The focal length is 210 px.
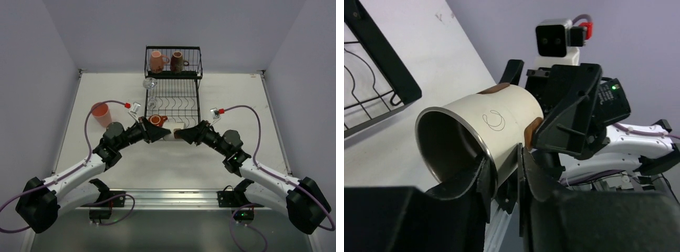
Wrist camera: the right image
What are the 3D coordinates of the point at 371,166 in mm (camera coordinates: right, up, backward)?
(-209, -57, -296)

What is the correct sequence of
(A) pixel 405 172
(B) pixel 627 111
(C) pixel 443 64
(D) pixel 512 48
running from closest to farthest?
(B) pixel 627 111, (A) pixel 405 172, (C) pixel 443 64, (D) pixel 512 48

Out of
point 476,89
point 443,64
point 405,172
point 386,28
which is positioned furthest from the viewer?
point 476,89

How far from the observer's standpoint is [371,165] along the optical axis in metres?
0.30

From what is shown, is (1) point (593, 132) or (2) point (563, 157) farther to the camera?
(2) point (563, 157)

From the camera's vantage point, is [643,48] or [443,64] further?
[643,48]

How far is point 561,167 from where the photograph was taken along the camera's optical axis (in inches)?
18.90

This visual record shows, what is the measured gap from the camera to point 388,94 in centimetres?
34.6

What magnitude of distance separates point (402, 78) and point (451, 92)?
0.576 feet

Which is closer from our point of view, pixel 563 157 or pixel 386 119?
pixel 386 119

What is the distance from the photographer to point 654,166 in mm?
462

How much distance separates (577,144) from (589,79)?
2.75 inches

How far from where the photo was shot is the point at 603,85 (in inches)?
11.39

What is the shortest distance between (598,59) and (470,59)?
0.41m

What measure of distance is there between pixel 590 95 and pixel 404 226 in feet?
0.72

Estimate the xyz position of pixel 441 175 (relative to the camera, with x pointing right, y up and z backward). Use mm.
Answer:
(-59, -38, -164)

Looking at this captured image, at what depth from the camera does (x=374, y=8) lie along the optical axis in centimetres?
40.8

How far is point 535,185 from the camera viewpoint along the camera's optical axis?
0.244 ft

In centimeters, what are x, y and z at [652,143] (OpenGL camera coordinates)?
(27.9, -3.2, -41.3)

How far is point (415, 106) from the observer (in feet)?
1.32

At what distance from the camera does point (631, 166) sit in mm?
488

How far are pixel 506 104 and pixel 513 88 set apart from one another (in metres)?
0.03

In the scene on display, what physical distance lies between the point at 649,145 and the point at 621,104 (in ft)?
0.64
